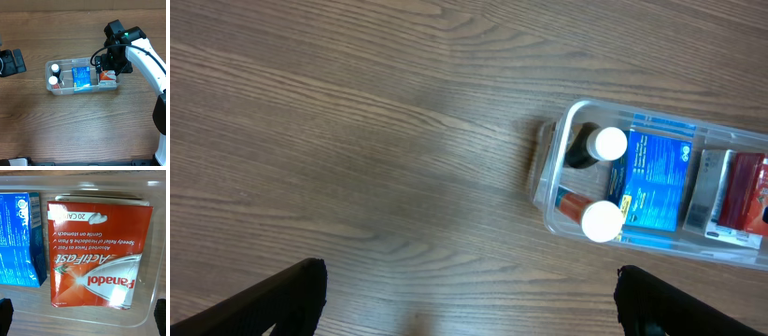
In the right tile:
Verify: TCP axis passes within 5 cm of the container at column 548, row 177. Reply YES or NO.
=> NO
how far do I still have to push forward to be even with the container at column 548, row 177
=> About 18.3 cm
